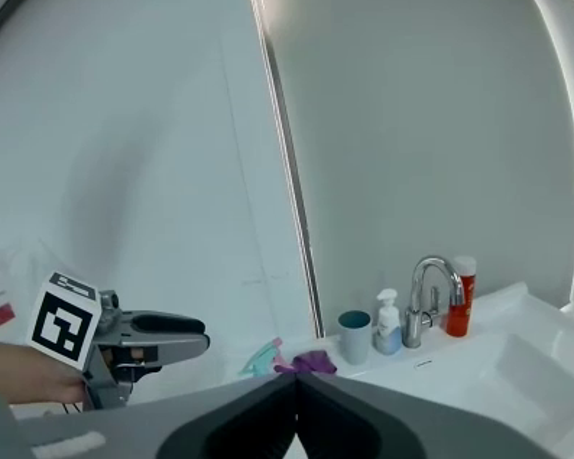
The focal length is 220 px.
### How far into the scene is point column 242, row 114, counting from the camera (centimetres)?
47.4 centimetres

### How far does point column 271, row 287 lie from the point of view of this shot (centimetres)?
51.6 centimetres

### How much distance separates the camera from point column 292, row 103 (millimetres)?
598 millimetres

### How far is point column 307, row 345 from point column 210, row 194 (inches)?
17.7 inches

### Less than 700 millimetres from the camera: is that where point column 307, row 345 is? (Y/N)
Y

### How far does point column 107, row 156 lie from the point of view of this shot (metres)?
0.494 metres

